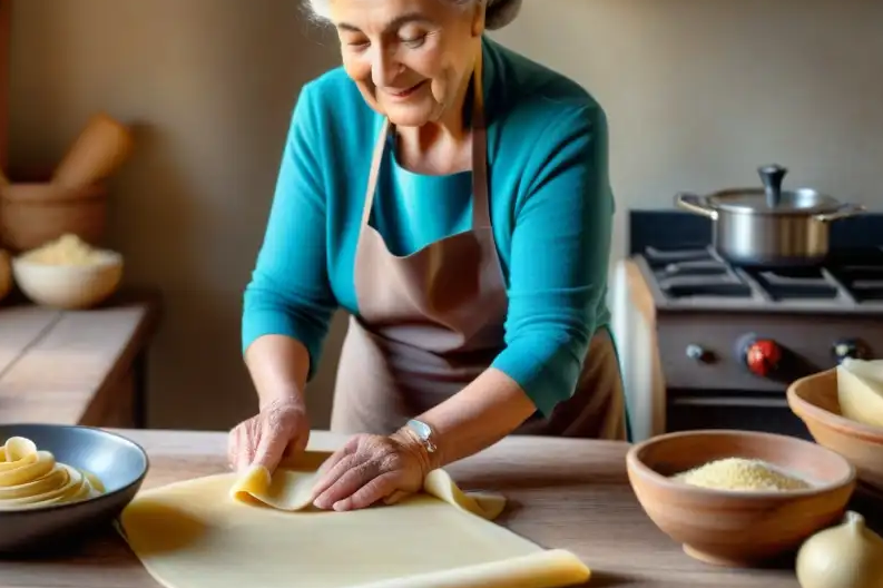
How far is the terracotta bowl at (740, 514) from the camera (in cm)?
138.2
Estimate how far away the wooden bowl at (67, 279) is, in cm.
281.4
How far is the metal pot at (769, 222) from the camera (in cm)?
284.0
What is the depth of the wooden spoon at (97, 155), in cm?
300.6
